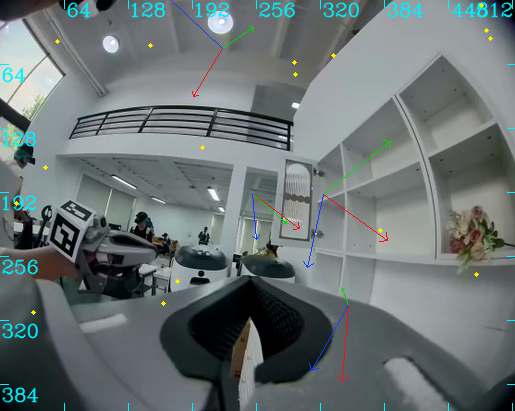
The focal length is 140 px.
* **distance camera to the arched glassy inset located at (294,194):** 91 cm
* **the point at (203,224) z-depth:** 540 cm
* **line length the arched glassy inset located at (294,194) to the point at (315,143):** 98 cm
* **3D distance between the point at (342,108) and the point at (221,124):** 203 cm
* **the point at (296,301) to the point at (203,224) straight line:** 582 cm
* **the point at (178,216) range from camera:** 528 cm
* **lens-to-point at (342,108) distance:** 101 cm
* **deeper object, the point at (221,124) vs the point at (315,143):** the point at (221,124)
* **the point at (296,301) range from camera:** 7 cm
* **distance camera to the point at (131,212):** 498 cm
